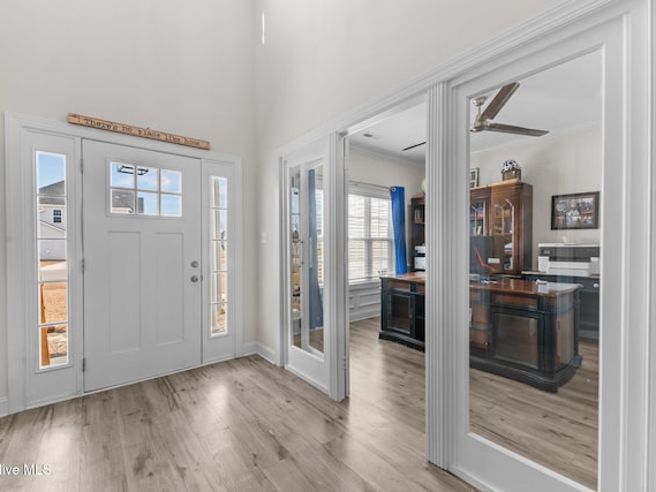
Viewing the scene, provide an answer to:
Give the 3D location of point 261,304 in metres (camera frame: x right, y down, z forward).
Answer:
(-0.77, 0.67, 3.65)

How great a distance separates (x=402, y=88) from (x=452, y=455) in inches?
85.2

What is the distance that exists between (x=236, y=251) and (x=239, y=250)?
3 cm

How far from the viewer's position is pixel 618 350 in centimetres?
131

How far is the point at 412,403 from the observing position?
8.51ft

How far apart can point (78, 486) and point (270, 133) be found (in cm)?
312

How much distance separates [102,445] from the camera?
1988 mm

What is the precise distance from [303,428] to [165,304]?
5.83ft

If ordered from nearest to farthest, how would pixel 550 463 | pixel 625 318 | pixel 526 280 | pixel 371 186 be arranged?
pixel 625 318 < pixel 550 463 < pixel 526 280 < pixel 371 186

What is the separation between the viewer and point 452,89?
5.98 feet

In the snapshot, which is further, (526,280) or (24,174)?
(24,174)

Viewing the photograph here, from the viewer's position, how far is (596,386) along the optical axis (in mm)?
1391

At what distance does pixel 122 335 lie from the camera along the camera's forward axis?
9.31ft

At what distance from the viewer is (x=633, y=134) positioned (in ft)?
4.13

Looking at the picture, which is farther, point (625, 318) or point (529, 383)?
point (529, 383)

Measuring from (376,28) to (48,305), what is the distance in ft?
10.6

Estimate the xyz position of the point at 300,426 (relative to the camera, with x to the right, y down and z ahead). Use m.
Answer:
(-0.20, 1.25, 2.23)

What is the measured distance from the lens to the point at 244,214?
3602 mm

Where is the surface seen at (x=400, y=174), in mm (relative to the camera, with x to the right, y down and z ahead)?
(1327, -1320, 6075)

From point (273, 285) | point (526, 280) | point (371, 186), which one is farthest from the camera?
point (371, 186)

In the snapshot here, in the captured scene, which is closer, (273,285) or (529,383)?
(529,383)

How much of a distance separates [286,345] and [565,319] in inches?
94.3

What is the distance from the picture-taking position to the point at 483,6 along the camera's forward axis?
64.7 inches
